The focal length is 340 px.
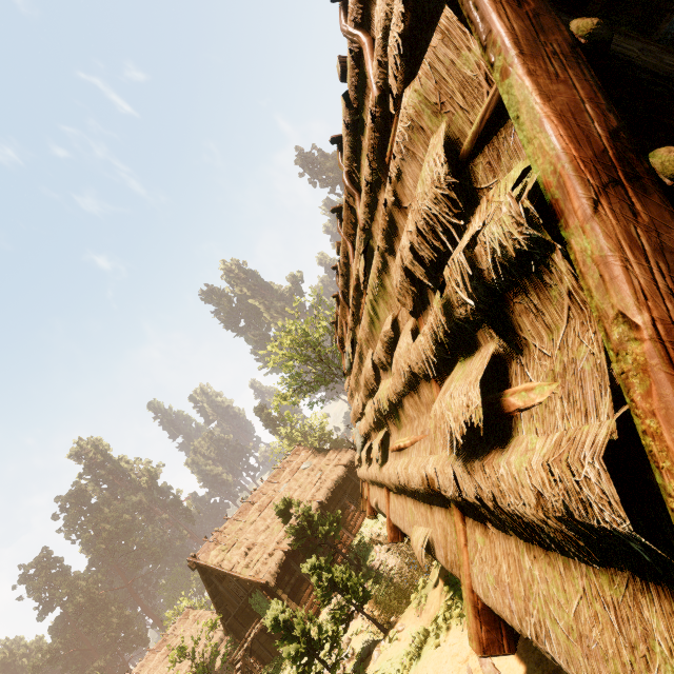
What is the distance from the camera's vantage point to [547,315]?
1.54 m

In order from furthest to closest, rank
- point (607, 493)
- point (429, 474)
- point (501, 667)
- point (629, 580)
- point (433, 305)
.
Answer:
point (501, 667) → point (429, 474) → point (433, 305) → point (629, 580) → point (607, 493)

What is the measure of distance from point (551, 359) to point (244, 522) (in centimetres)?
2677

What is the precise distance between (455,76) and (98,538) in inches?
3363

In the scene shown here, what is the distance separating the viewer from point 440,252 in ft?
8.82

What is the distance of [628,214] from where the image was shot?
121 cm

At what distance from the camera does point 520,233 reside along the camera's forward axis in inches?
57.2

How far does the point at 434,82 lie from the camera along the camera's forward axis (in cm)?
224

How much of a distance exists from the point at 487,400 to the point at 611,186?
3.91 feet

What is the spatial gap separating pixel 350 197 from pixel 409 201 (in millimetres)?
3304

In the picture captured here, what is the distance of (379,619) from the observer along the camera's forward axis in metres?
14.9

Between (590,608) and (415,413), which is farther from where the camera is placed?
(415,413)

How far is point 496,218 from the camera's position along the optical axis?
1.61m

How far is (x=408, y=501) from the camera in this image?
16.1ft

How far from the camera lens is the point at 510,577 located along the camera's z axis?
2.06 m

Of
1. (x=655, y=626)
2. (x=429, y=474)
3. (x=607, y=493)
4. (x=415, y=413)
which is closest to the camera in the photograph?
(x=607, y=493)

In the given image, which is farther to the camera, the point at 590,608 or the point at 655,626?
the point at 590,608

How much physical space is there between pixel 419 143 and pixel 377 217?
88.7 inches

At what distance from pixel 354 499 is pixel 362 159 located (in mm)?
25540

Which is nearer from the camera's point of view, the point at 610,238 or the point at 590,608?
the point at 610,238

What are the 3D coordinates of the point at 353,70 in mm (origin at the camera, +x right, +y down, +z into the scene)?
(204, -3339, 4215)

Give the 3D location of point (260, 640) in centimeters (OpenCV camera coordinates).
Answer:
(-489, 1947, 2159)

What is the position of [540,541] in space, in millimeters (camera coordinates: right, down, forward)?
(1069, 1075, 1769)
